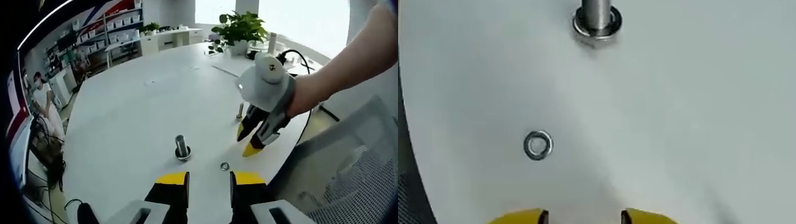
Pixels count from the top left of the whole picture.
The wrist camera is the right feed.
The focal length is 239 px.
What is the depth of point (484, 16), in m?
0.203
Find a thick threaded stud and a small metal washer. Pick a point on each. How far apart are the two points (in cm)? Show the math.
Thick threaded stud: at (593, 2), depth ≈ 13.9 cm
Small metal washer: at (538, 144), depth ≈ 15.6 cm
Gap in the image plane ≈ 9.7 cm
Depth gap = 15.6 - 13.9 = 1.7 cm
Total distance = sqrt(gap in the image plane^2 + depth gap^2) = sqrt(9.7^2 + 1.7^2) = 9.8 cm
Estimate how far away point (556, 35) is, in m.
0.186
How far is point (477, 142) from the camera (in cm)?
16.0
